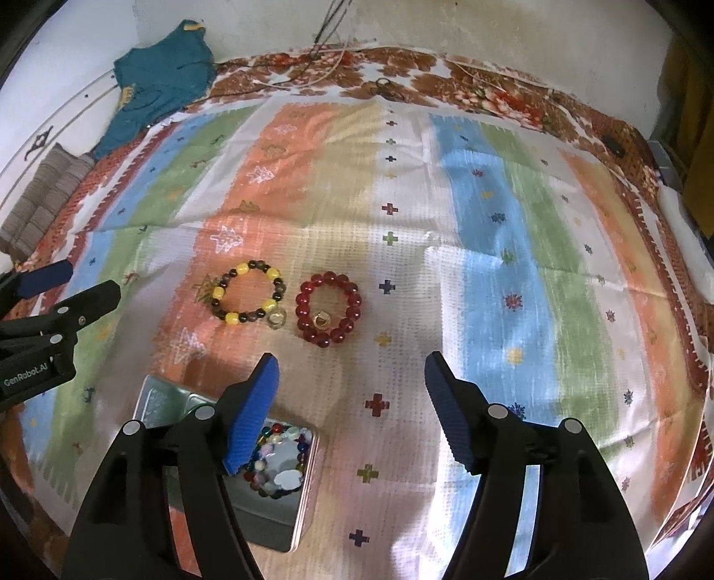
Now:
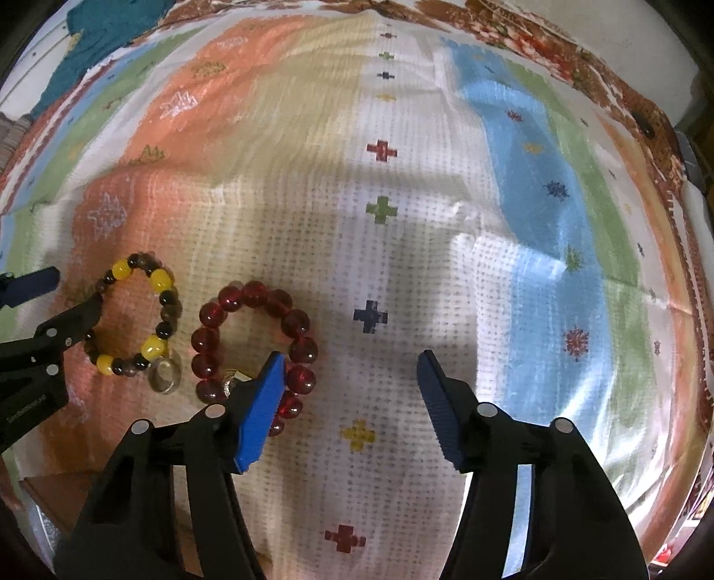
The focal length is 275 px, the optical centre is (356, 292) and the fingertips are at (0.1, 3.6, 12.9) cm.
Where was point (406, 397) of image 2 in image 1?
[406, 321]
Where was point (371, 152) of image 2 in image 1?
[384, 210]
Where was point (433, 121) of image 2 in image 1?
[418, 189]
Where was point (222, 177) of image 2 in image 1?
[307, 223]
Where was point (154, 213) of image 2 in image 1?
[262, 240]
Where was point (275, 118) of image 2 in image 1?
[329, 190]
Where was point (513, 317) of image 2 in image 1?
[465, 287]
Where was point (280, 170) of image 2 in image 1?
[339, 220]
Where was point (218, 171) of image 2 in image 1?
[303, 219]
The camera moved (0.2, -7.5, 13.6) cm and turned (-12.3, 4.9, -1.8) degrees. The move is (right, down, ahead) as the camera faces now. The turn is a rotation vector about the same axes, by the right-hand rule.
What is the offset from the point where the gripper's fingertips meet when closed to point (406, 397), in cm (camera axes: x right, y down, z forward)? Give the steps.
Same point in image 1: (406, 321)
Lens distortion: small
With the camera's turn undone = (406, 321) rotated by (12.3, -4.9, 1.8) degrees = (382, 263)
Shift in y = 263 - 397 = -134 px
Pixels from centre = 263 - 292 = -29 px
Depth = (focal length * move down - pixels from centre * move ahead) / shift = (275 * (-7.5) - (-29) * 13.6) / (-134) = (-2062.5 - (-394.4)) / (-134) = -1668.1 / (-134) = 12.4 cm
Right of the camera ≈ 2.4 cm
Down from the camera ≈ 5.1 cm
From the fingertips = (right, down, depth) - fingertips = (2.4, 5.1, 12.4) - (0.1, 3.6, 12.9) = (2.3, 1.5, -0.5) cm
Would the fingertips close on that exact spot? maybe
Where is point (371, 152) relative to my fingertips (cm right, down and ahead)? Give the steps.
Same point in image 1: (384, 210)
Lens distortion: too large to triangulate
Estimated depth ≈ 16.2 cm
Right of the camera ≈ 1.0 cm
Down from the camera ≈ -9.0 cm
From the fingertips = (right, down, depth) - fingertips = (1.0, -9.0, 16.2) - (0.1, 3.6, 12.9) = (0.9, -12.6, 3.3) cm
Would the fingertips close on that exact spot? no
